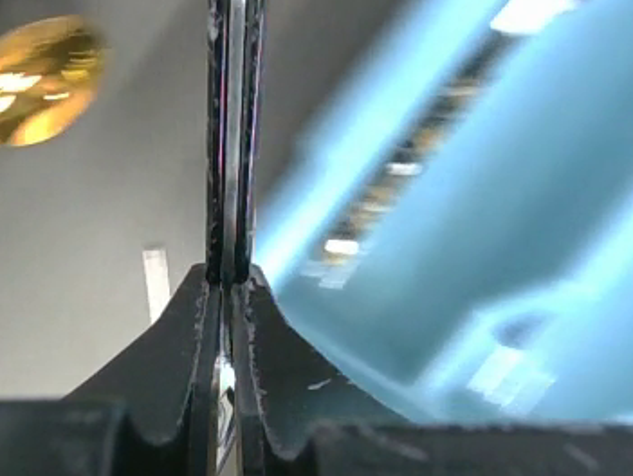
Give me the depth of pixel (x=240, y=352). (in inches) 3.8
How much further from the camera does pixel (x=110, y=320) appear to be than the gold spoon @ (x=24, y=89)? (in inches) 2.6
From the camera, how far is pixel (x=365, y=8)? (in inches) 12.3
need distance pixel (x=460, y=100) to the gold spoon @ (x=24, y=89)
(in inches) 7.7
